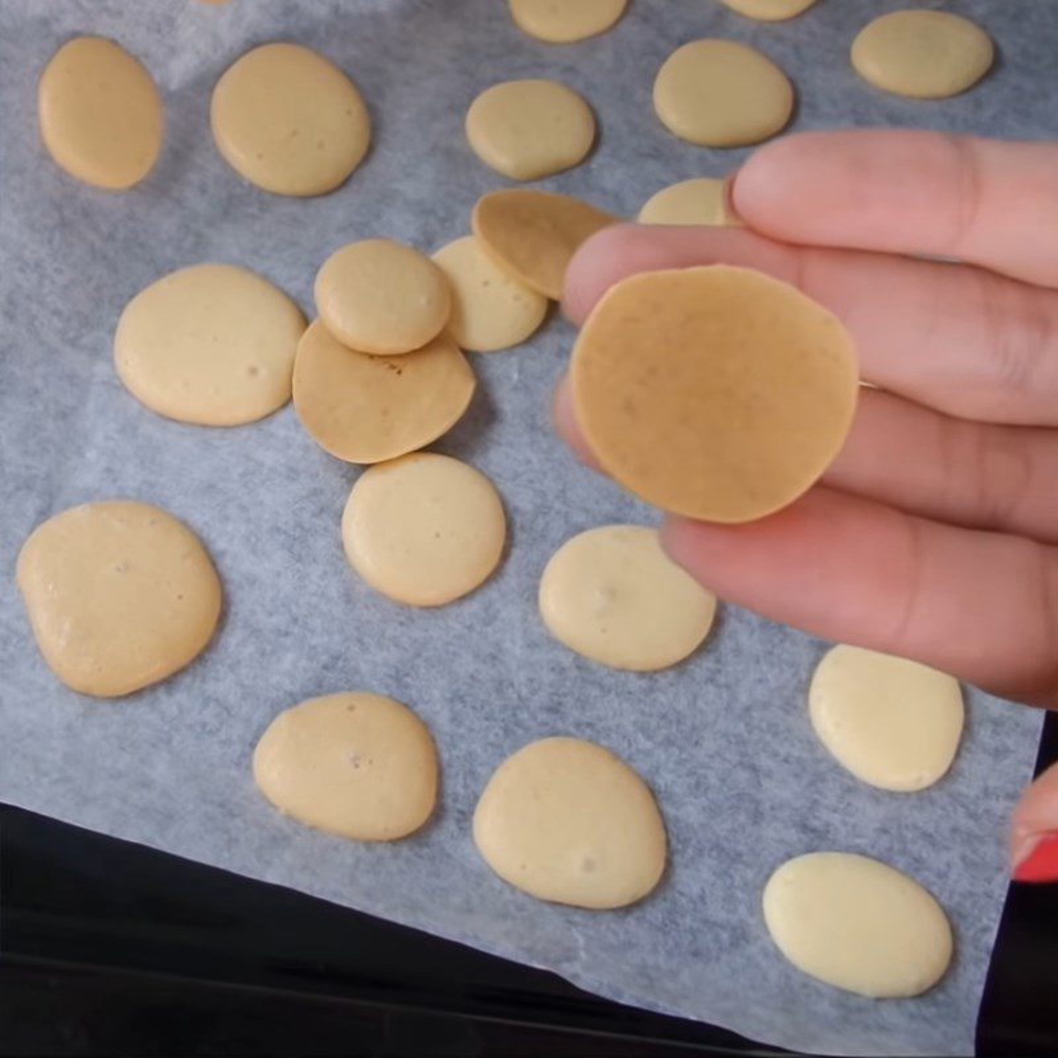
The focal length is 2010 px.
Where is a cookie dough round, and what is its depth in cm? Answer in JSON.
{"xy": [713, 389], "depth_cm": 29.2}
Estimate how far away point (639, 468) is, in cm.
29.1
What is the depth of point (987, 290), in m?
0.340
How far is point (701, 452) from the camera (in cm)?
29.1
